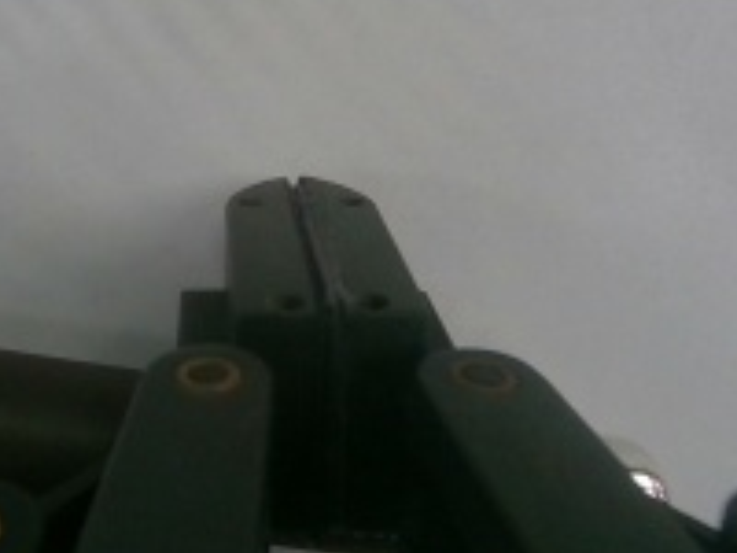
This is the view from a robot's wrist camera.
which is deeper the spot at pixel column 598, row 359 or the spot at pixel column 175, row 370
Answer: The spot at pixel column 598, row 359
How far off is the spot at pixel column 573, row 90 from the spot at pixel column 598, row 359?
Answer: 0.038m
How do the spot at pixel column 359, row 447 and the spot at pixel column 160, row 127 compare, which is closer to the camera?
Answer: The spot at pixel column 359, row 447
